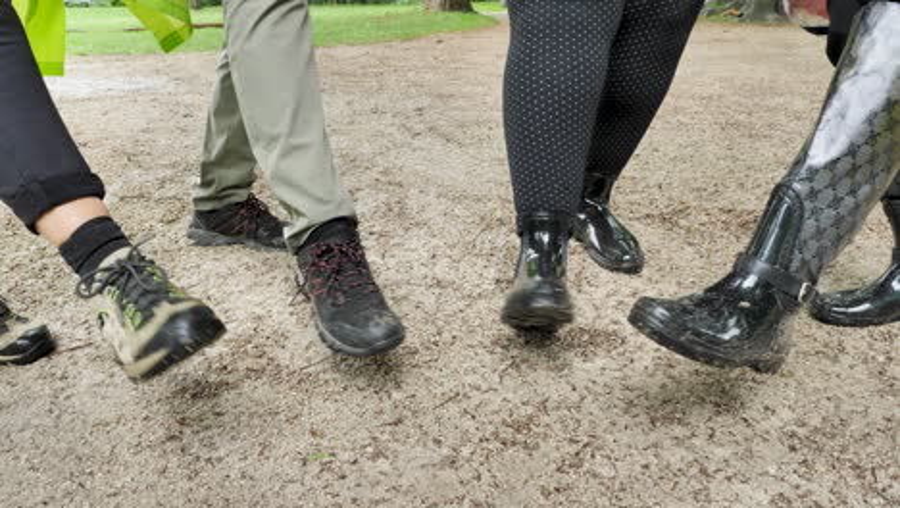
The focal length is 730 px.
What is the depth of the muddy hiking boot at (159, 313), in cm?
94.5
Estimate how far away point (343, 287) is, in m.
1.131
